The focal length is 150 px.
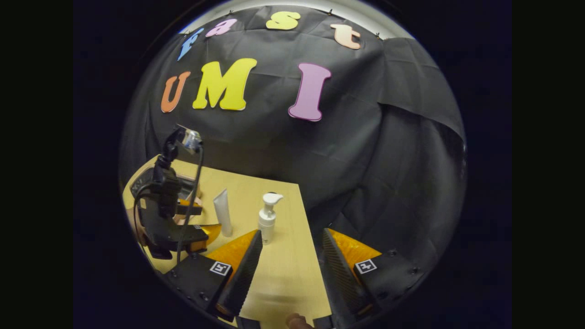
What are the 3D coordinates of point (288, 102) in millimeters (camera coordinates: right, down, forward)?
(-25, -344, 598)

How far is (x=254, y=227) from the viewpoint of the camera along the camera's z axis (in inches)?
17.03

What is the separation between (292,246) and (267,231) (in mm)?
115

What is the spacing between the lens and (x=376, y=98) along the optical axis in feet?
2.027

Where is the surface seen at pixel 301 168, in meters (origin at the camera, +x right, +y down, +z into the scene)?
(0.038, 0.004, 0.749)

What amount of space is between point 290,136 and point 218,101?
430mm

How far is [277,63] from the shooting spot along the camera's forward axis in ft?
1.685

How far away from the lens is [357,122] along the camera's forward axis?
67.3 cm

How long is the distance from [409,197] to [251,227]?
2.288 feet

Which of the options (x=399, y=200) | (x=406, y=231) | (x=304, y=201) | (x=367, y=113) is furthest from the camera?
(x=304, y=201)

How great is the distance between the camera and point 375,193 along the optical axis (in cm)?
69.7

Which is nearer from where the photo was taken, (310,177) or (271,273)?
(271,273)

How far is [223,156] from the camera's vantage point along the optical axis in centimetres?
68.5

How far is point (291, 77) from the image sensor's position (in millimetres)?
549

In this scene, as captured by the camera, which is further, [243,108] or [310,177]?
[310,177]

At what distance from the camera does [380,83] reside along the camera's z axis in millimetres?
579

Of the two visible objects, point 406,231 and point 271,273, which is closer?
point 271,273

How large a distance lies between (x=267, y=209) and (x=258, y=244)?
206mm

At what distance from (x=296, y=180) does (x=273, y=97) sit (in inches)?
19.62

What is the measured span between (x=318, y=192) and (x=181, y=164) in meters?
0.855

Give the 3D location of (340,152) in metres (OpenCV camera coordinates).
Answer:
(0.245, -0.092, 0.727)

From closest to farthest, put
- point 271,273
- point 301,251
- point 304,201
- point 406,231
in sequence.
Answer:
point 271,273 → point 301,251 → point 406,231 → point 304,201

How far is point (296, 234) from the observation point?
17.45 inches
